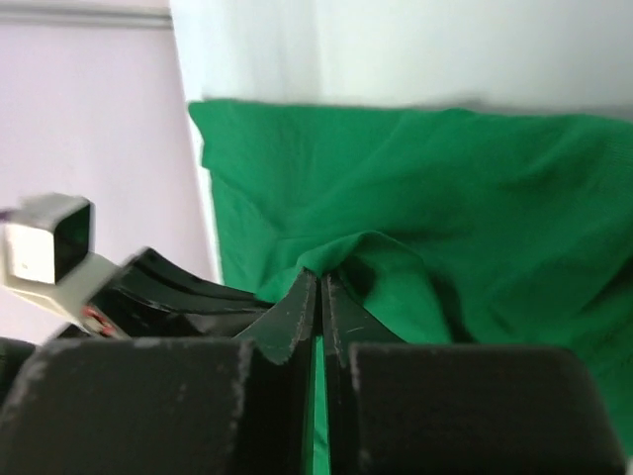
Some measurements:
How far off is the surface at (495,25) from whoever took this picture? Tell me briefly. Somewhere near 14.3cm.
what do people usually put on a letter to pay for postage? A stamp
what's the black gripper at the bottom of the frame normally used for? It's used for grasping and holding objects.
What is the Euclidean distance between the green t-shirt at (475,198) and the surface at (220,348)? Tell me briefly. roughly 16.1cm
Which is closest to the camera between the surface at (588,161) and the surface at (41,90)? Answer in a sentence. The closer one is the surface at (588,161).
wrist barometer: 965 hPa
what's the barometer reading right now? 965 hPa
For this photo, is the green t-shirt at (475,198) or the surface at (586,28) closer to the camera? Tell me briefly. Going with the surface at (586,28).
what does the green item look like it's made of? It looks like soft woven or knit fabric.
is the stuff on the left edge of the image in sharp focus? No, it's blurry
